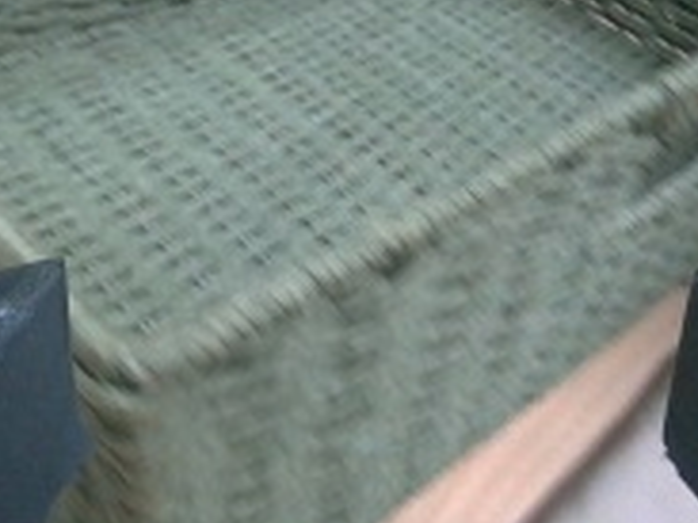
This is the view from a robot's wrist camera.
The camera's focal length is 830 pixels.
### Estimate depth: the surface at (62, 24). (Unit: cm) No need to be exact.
36cm.

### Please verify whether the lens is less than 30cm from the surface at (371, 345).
yes

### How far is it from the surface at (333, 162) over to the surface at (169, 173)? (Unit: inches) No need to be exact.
It comes to 3in.

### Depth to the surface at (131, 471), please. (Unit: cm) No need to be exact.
It's roughly 13cm from the lens.

